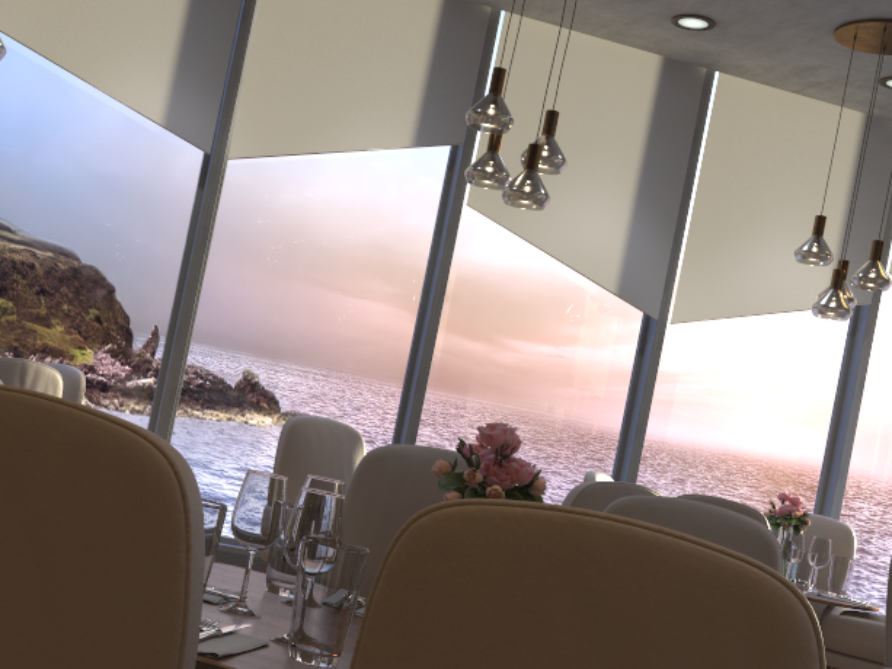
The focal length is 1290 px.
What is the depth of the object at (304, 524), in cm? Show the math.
Opposite edges: (319, 477), (269, 584)
True size ≈ 18.8 cm
Size in the image = √((319 − 269)² + (584 − 477)²) = 118 px
Distance = focal length × true size / size in the image = 1290 × 18.8 / 118 = 205.5 cm
